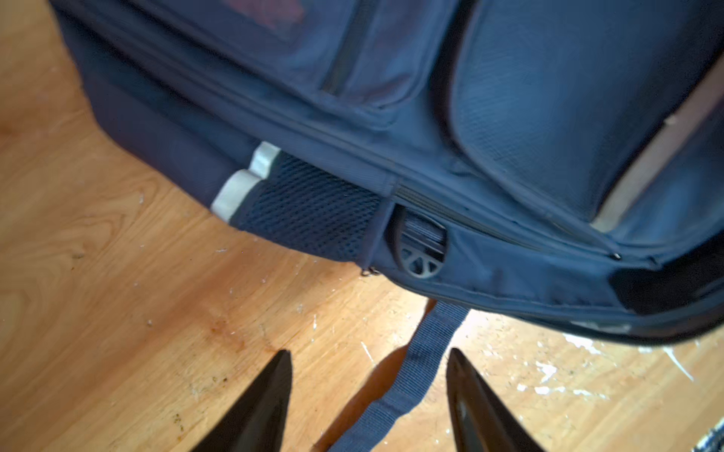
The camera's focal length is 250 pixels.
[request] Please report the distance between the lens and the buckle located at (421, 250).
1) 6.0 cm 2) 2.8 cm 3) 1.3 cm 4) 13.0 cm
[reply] 4
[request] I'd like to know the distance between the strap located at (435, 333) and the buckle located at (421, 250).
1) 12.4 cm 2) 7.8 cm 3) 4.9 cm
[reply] 2
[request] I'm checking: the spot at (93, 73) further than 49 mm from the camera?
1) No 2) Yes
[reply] 2
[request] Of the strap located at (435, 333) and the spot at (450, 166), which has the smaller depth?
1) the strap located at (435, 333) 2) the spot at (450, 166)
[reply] 2
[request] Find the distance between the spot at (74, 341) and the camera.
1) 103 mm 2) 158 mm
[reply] 2
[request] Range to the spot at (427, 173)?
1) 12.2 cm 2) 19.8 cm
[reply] 1
